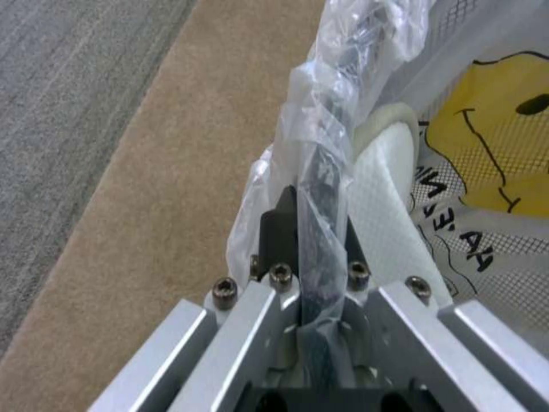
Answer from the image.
depth of pixel (95, 320) (cm): 34.9
estimated 3D distance, pixel (230, 387) to pixel (179, 268) (cm): 35.0
pixel (179, 268) camera distance (cm): 38.9
pixel (66, 169) distance from viewpoint (cm): 42.2
pixel (499, 26) distance from lens (cm): 15.6
distance from camera to pixel (142, 161) (cm): 44.3
range pixel (499, 26) to pixel (142, 161) (cm): 44.4
